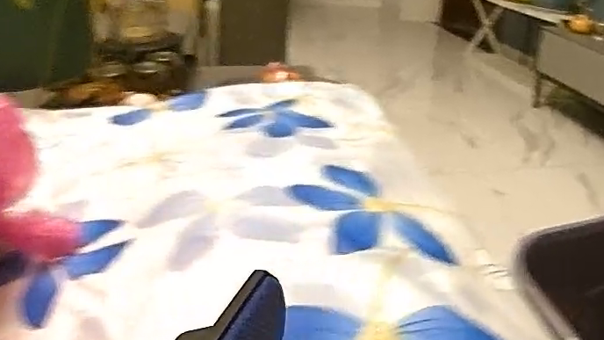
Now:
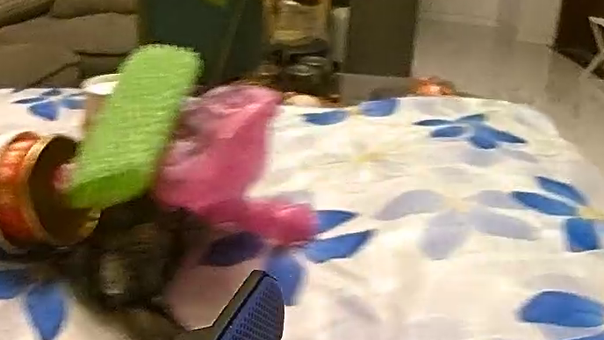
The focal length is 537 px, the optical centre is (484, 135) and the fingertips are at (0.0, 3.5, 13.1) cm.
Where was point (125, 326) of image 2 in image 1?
out of view
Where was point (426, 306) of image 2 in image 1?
[154, 325]
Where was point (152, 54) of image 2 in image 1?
out of view
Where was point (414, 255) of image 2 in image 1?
[158, 266]
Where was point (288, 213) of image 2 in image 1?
[47, 227]
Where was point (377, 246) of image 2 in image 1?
[127, 258]
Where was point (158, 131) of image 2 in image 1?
out of view
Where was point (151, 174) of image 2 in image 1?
out of view
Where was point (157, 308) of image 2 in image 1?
out of view
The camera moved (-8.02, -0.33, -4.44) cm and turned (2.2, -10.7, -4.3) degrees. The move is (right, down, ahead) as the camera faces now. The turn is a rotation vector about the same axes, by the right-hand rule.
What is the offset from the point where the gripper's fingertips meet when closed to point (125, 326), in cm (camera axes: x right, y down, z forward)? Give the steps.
Match in image 1: out of view, so can't triangulate
Depth ≈ 20.7 cm
Right of the camera ≈ -17.6 cm
Down from the camera ≈ 9.3 cm
Offset = (right, down, depth) − fingertips = (-17.6, 9.3, 20.7) − (0.0, 3.5, 13.1) = (-17.6, 5.8, 7.6) cm
Would closing now pinch that exact spot? no
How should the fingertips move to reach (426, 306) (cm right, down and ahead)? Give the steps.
Match in image 1: (154, 325)
Lens distortion: too large to triangulate
Depth ≈ 25.0 cm
Right of the camera ≈ -2.8 cm
Down from the camera ≈ 8.3 cm
Offset = (right, down, depth) − fingertips = (-2.8, 8.3, 25.0) − (0.0, 3.5, 13.1) = (-2.8, 4.8, 11.9) cm
Would closing now pinch that exact spot? no
